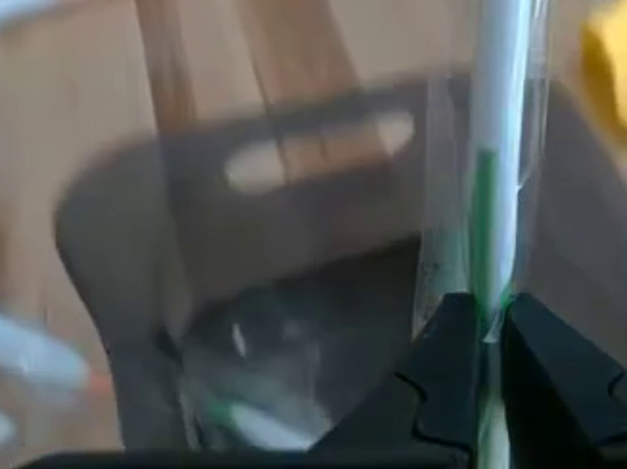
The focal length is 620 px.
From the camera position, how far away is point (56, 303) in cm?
23.3

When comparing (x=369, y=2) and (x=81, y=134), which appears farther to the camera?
(x=369, y=2)

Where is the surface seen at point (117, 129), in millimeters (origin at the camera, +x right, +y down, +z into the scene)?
(-77, -43, 270)

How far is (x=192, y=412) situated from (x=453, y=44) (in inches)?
7.83

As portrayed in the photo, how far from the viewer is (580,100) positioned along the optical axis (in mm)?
270

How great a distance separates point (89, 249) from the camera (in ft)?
0.530

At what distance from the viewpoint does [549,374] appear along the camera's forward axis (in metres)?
0.069

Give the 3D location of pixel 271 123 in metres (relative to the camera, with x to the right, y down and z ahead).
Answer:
(-0.010, -0.030, 0.168)

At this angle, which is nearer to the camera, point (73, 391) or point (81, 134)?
point (73, 391)

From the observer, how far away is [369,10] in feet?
0.996

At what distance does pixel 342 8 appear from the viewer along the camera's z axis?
305 millimetres

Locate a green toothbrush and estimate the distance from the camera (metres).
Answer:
(501,152), 0.104 metres

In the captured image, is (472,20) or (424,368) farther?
(472,20)

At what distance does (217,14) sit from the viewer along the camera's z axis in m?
0.304

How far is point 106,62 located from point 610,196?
223 mm

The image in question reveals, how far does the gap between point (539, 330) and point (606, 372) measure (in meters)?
0.015

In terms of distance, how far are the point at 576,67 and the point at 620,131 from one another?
0.041 m

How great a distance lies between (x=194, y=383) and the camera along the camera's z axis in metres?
0.213
